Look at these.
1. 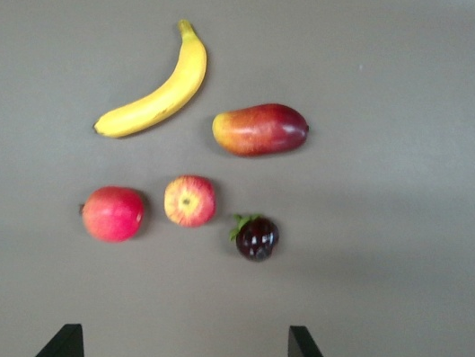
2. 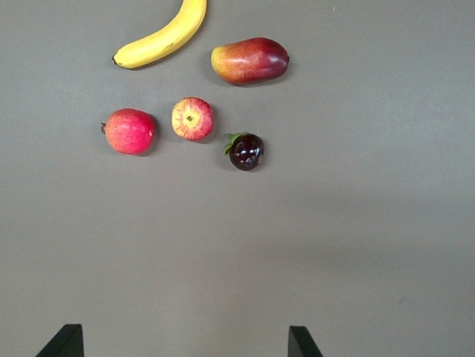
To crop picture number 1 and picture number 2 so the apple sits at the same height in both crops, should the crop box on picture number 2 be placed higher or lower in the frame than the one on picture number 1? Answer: Higher
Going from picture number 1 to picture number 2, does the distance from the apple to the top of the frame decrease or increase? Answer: Decrease
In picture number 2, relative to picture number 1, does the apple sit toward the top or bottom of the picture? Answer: Top
